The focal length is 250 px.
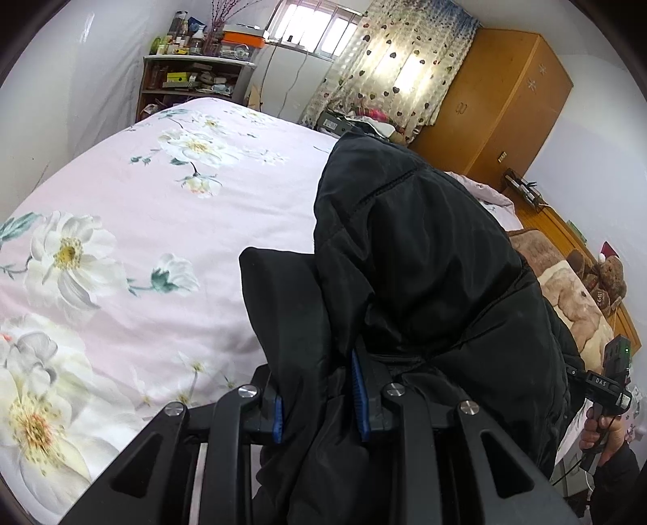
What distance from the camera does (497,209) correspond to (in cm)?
110.6

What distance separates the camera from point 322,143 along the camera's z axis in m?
0.89

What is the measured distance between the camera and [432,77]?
132.3 centimetres

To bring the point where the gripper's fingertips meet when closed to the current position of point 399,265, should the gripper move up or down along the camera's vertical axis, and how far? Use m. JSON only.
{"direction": "up", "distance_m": 0.040}

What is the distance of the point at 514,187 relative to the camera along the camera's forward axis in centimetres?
121.5

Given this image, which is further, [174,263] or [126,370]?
[174,263]

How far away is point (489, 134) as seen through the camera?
1071mm

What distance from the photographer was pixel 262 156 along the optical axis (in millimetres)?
569

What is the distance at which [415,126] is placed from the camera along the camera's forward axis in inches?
64.68

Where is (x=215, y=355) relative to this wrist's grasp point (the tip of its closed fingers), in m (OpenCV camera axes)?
(-0.104, 0.044, 0.096)

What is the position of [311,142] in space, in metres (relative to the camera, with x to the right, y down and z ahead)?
(-0.027, -0.506, 0.838)

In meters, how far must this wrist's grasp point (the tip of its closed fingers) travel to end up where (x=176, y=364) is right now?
0.16

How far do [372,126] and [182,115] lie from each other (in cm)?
135.6

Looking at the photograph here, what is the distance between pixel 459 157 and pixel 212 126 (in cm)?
150.2

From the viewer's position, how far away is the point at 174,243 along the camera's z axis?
281 mm

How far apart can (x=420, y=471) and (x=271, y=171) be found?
0.58 m

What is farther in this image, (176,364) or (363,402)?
(176,364)

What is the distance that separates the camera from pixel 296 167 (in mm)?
604

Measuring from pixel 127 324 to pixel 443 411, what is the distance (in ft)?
0.86

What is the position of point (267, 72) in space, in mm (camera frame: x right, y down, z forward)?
(-382, -1517, 1352)

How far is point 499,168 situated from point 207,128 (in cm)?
169.9

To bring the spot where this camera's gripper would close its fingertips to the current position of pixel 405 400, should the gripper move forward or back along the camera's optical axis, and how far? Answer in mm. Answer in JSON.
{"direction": "back", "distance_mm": 62}

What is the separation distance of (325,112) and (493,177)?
1.25 meters

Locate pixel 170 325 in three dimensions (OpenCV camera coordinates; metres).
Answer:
(-0.153, 0.049, 0.219)

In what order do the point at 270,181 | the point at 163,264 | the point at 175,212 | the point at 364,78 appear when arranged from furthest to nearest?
1. the point at 364,78
2. the point at 270,181
3. the point at 175,212
4. the point at 163,264

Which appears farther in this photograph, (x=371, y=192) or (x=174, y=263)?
(x=174, y=263)

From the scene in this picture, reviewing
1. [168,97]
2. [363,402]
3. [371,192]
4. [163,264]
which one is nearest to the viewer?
[363,402]
